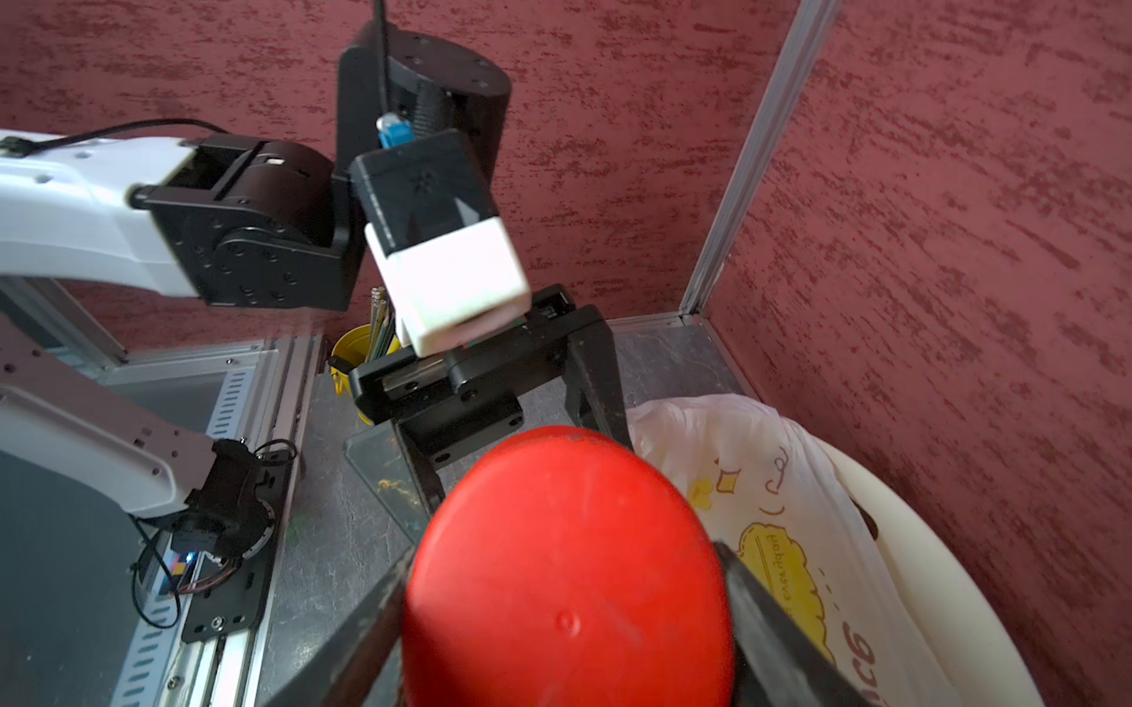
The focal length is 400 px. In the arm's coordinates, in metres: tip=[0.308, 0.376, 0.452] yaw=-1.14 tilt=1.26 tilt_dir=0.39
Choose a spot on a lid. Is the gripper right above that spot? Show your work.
Lid: at (564, 582)
Where the gripper would land: (561, 572)
Gap right in the image ≈ -0.002 m
Gap up in the image ≈ -0.008 m
Image right, in the arm's axes = (cos(yaw), sin(yaw)) = (cos(-1.14), sin(-1.14)) = (0.418, -0.909)
Image up, in the arm's axes = (-sin(yaw), cos(yaw)) = (0.909, 0.418)
Move = gap right × image right + gap up × image up = -0.002 × (0.418, -0.909) + (-0.008) × (0.909, 0.418) = (-0.008, -0.002) m
Target = tip + move = (0.308, 0.376) + (-0.008, -0.002) = (0.300, 0.374) m
Distance to move = √((-0.008)² + (-0.002)²) = 0.008 m
Lined up (within 0.02 m)? 0.008 < 0.02, so yes
